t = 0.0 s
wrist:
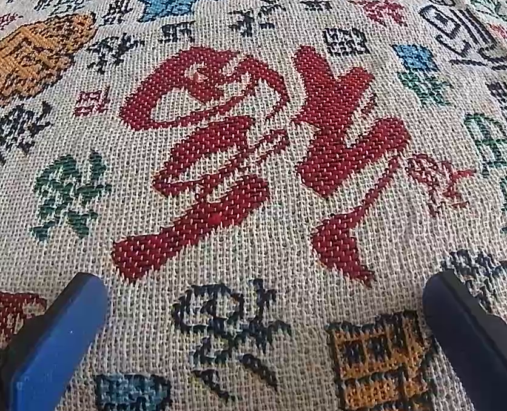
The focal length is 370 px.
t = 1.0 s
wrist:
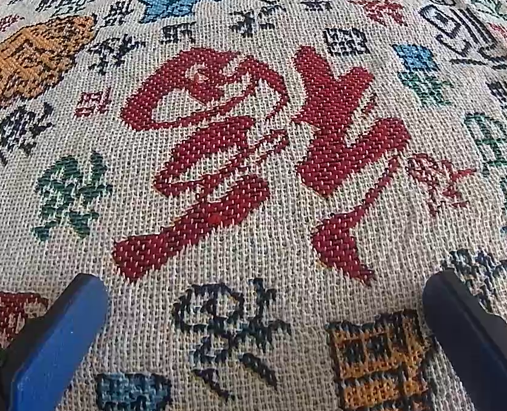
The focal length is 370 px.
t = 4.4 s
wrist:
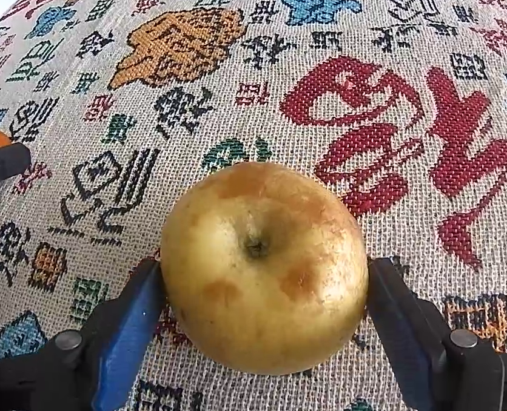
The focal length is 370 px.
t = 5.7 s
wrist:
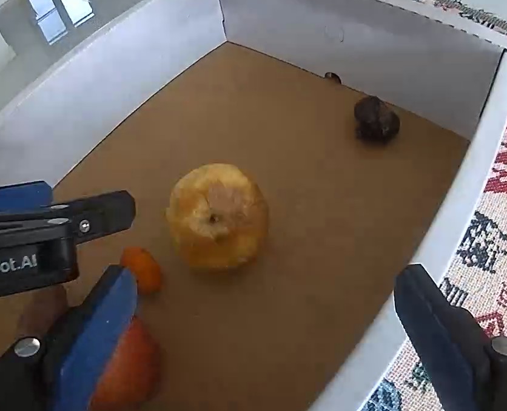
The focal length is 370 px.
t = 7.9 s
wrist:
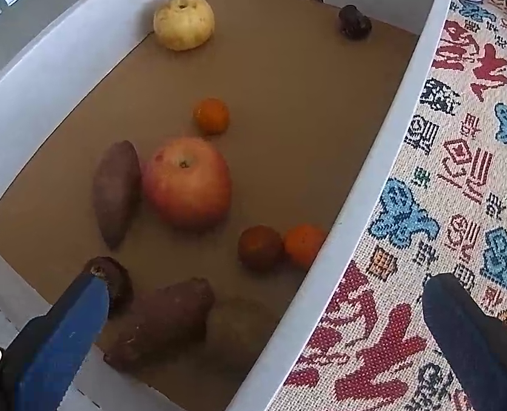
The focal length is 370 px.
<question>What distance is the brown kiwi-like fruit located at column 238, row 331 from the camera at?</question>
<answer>21.2 cm.</answer>
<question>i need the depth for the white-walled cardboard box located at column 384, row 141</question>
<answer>20.1 cm.</answer>
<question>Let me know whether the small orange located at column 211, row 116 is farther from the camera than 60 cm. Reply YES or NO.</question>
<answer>NO.</answer>
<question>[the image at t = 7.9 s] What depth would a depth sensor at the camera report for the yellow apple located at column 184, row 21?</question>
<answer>34.0 cm.</answer>
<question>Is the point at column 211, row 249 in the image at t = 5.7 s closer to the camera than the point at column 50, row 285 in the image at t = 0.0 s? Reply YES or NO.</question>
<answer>NO.</answer>
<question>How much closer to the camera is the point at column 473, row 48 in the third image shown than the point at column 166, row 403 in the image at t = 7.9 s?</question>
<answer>4.1 cm.</answer>
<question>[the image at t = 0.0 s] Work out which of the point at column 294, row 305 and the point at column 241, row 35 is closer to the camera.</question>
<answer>The point at column 294, row 305.</answer>
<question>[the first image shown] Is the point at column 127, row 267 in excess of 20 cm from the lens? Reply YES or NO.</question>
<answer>NO.</answer>
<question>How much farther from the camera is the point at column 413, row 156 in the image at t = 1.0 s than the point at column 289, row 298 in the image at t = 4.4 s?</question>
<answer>4.6 cm.</answer>
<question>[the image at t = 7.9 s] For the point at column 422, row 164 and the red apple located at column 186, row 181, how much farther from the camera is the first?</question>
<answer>5.5 cm.</answer>
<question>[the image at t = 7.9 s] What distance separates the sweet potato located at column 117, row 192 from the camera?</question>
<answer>26.9 cm.</answer>
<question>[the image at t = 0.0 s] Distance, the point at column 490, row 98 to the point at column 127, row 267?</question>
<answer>17.8 cm.</answer>
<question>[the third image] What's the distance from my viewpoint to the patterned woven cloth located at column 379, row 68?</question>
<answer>19.1 cm.</answer>
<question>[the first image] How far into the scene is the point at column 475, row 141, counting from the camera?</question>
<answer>13.9 cm.</answer>
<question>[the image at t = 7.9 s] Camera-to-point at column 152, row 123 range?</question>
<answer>33.5 cm.</answer>
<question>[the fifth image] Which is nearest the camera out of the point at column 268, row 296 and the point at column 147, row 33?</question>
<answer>The point at column 268, row 296.</answer>
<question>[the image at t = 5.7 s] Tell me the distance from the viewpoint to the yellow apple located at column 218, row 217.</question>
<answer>21.4 cm.</answer>
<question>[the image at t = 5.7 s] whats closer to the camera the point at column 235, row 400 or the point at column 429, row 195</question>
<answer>The point at column 235, row 400.</answer>
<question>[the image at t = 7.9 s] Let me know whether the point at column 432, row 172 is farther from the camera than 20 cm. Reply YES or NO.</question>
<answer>YES.</answer>
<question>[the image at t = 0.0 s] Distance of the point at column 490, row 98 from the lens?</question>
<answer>15.3 cm.</answer>
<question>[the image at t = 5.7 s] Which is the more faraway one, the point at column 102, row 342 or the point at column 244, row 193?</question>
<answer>The point at column 244, row 193.</answer>
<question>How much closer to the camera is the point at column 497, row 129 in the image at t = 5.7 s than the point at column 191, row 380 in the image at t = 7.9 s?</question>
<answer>7.5 cm.</answer>
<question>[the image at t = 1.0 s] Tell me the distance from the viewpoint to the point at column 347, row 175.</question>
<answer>13.3 cm.</answer>
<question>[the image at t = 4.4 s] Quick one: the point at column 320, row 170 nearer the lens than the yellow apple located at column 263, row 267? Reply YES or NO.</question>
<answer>NO.</answer>
